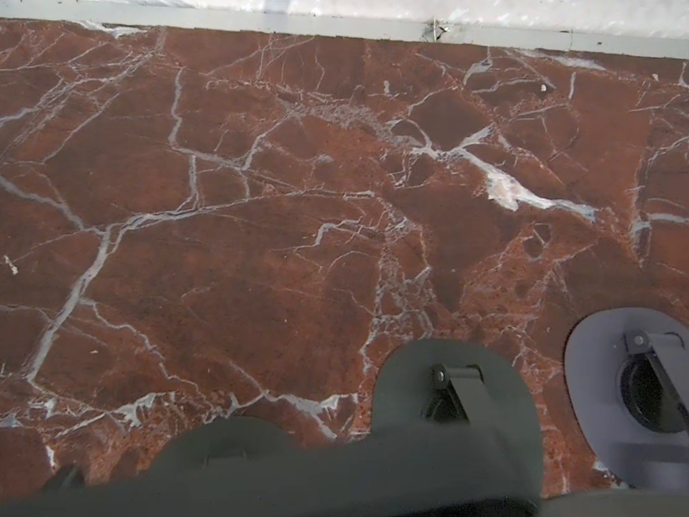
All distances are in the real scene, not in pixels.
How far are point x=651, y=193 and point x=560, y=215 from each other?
Point x=560, y=215 lies at a distance from point x=651, y=193 of about 6.1 cm.
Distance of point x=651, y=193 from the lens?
Point x=651, y=193 has a depth from the camera of 30.0 cm.
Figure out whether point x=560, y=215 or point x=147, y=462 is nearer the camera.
Of point x=560, y=215 and point x=147, y=462, the one nearer the lens is point x=147, y=462.
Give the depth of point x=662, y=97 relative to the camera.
In camera coordinates, point x=662, y=97 has a depth of 32.8 cm.
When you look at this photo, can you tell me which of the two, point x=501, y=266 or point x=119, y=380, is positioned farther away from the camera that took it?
Measured from the camera, the farther of point x=501, y=266 and point x=119, y=380 is point x=501, y=266.
